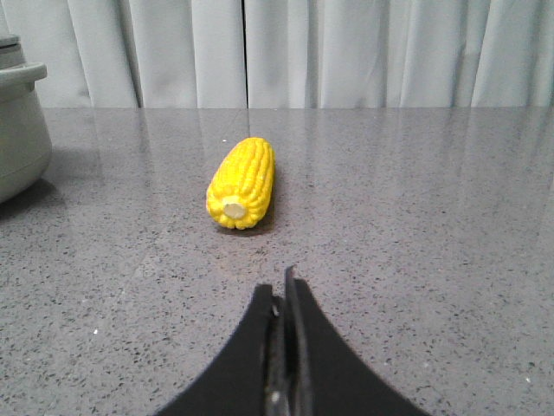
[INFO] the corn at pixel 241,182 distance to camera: 32.9cm
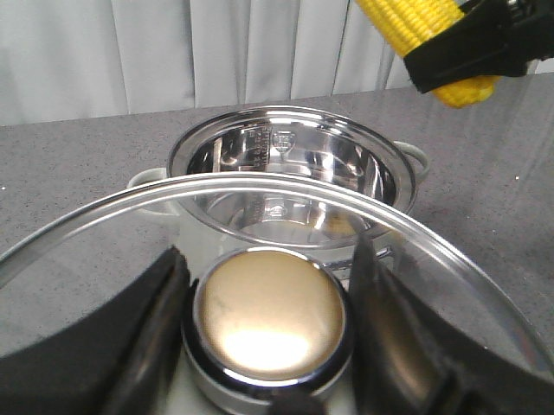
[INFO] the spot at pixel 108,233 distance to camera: 49.2cm
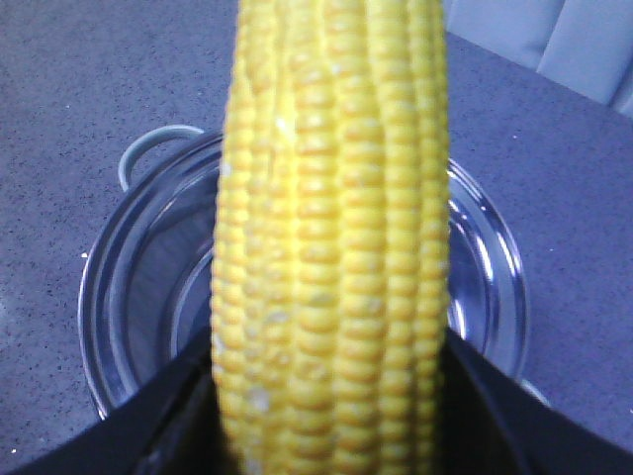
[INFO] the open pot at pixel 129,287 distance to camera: 27.3cm
